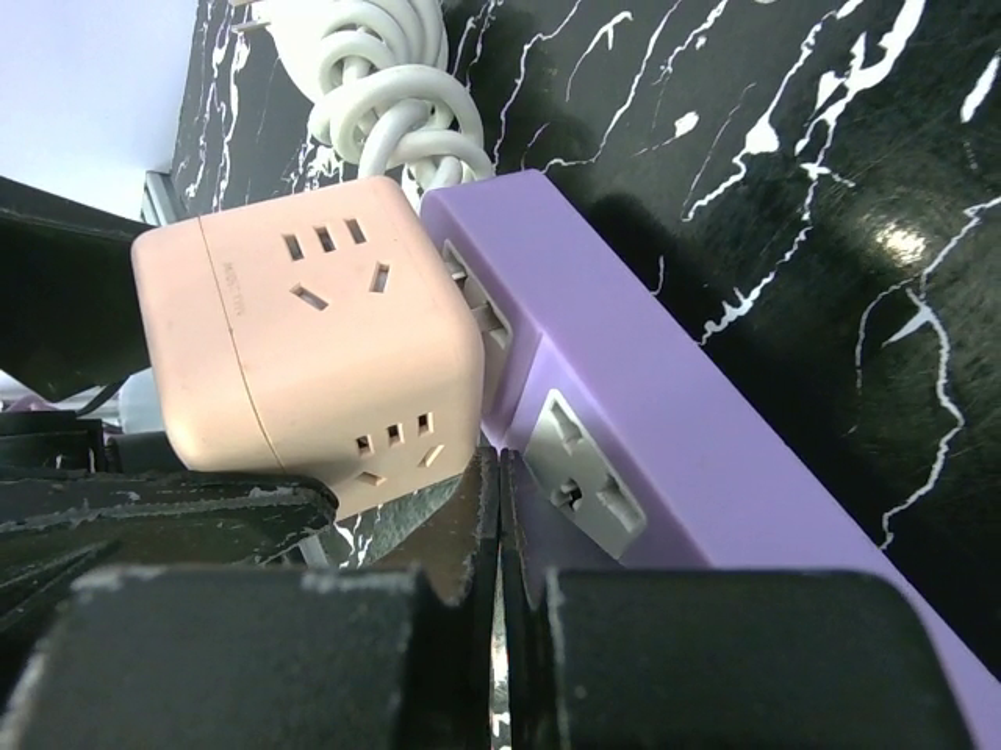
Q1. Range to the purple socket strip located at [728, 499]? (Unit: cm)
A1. About 10.4 cm.

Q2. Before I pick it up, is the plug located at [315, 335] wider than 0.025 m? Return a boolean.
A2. true

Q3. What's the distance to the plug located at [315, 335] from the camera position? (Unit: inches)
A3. Depth: 4.2 in.

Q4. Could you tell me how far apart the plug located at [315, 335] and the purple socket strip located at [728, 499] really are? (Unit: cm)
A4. That's roughly 7.7 cm.

